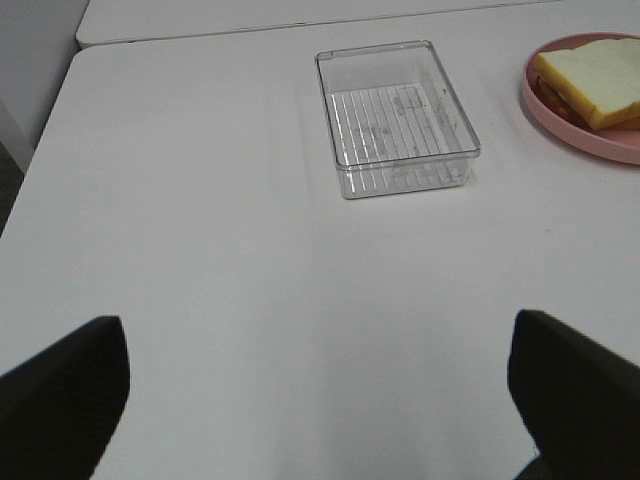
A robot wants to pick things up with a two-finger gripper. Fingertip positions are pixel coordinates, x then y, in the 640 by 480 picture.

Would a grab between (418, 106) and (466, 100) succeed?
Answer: Yes

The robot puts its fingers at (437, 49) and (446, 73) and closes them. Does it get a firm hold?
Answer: No

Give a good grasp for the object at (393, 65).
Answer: [[424, 117], [460, 92]]

